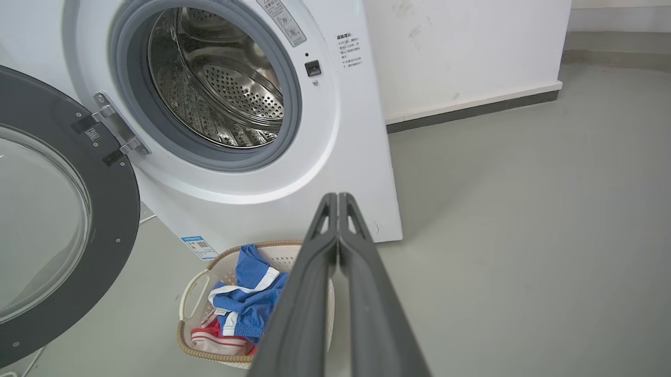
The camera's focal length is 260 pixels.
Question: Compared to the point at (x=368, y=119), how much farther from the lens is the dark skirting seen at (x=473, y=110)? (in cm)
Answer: 57.6

